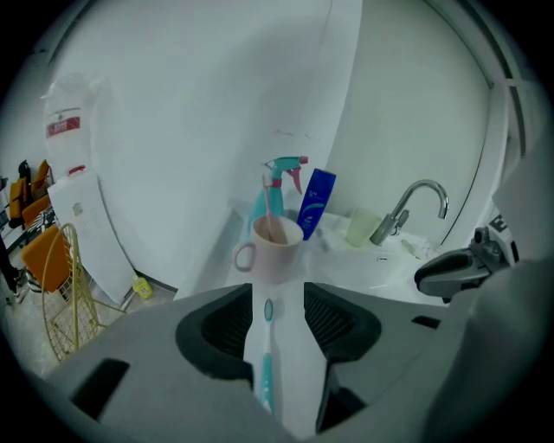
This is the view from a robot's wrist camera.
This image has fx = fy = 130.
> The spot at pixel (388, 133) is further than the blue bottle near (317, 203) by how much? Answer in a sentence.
The depth gap between the blue bottle near (317, 203) and the farther spot at pixel (388, 133) is 3.7 inches.
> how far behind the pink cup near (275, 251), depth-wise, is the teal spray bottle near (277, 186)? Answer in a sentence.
Relative to the camera, the teal spray bottle near (277, 186) is deeper than the pink cup near (275, 251) by 3.2 inches.
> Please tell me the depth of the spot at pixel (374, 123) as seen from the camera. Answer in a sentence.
The distance from the camera to the spot at pixel (374, 123) is 14.6 inches.
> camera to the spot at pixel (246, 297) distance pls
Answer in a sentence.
The depth of the spot at pixel (246, 297) is 3.5 inches.
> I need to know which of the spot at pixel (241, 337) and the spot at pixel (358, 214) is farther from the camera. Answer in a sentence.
Of the spot at pixel (241, 337) and the spot at pixel (358, 214), the more remote from the camera is the spot at pixel (358, 214).
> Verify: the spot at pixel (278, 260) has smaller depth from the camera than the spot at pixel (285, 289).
yes
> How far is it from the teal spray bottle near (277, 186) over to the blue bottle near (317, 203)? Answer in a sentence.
As the crow flies, the teal spray bottle near (277, 186) to the blue bottle near (317, 203) is 4.0 inches.
